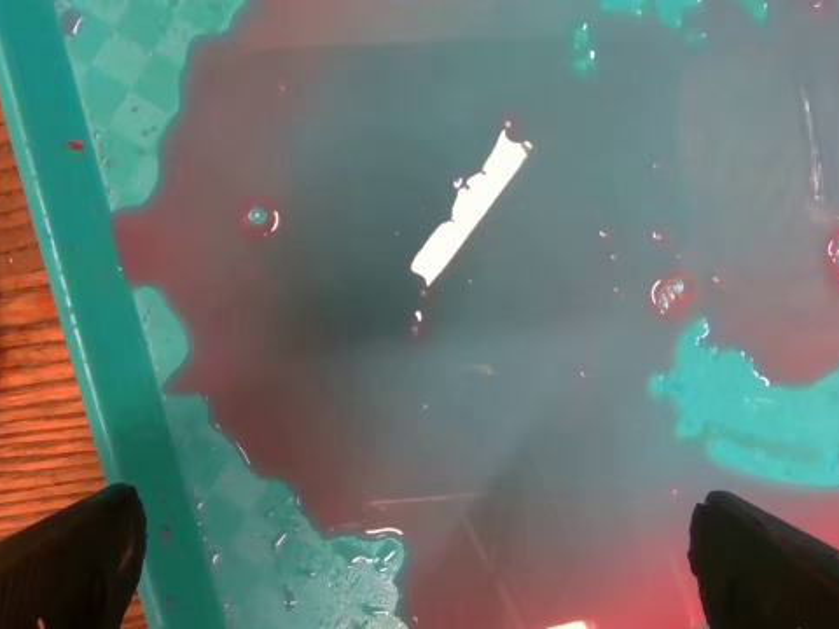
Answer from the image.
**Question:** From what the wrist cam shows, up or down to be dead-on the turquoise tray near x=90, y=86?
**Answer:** up

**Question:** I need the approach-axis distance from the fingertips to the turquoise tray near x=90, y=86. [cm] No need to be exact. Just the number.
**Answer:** 10

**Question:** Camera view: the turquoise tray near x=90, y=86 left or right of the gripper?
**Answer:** left

